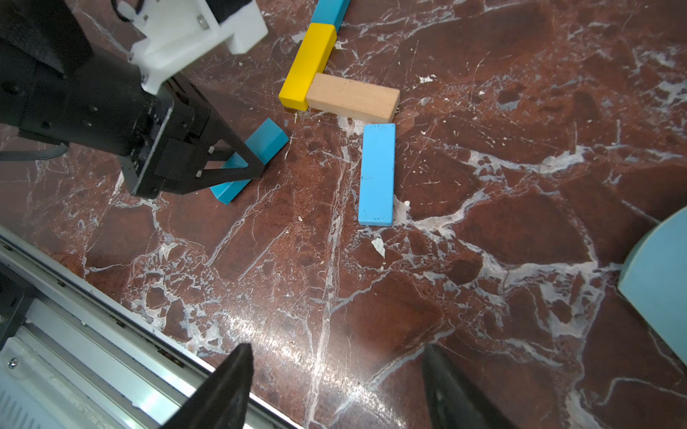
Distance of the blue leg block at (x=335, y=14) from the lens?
Close to 26.4 centimeters.
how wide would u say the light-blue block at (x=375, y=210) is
Just about 2.8 centimeters.
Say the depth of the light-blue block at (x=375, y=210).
I'd estimate 20.5 centimeters.
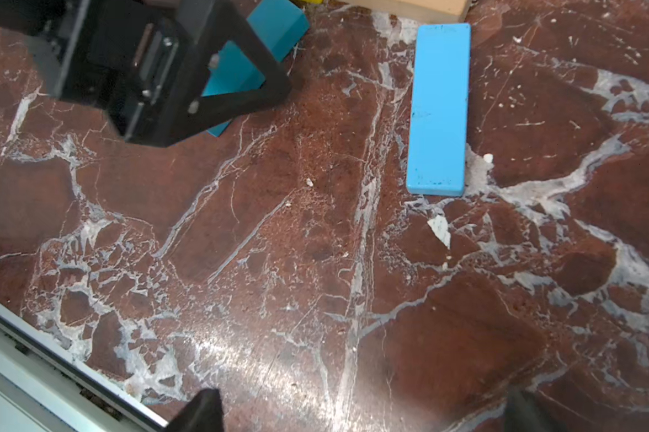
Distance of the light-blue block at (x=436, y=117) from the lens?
Close to 19.4 centimeters.
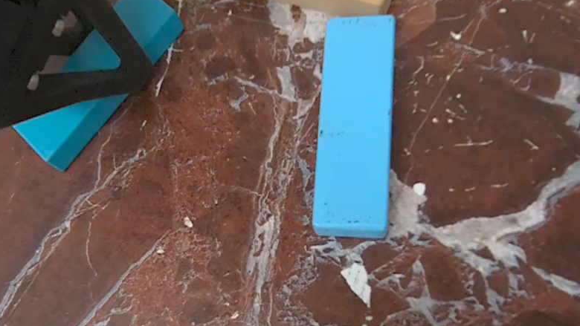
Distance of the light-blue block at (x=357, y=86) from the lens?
Close to 20.7 centimeters.
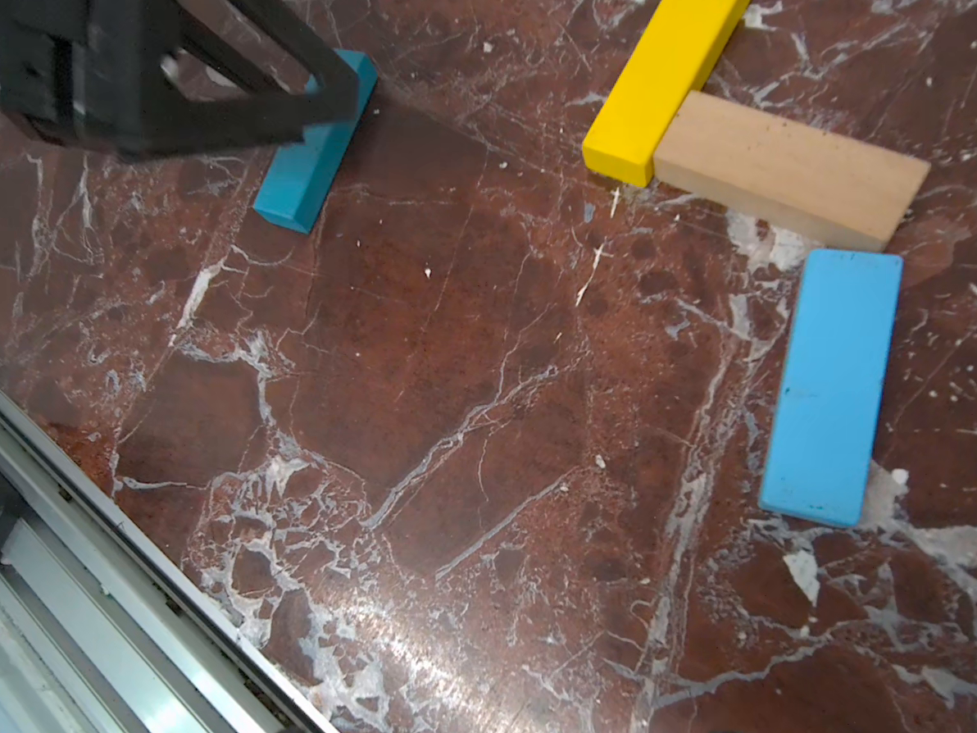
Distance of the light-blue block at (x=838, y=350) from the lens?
Close to 18.6 centimeters.
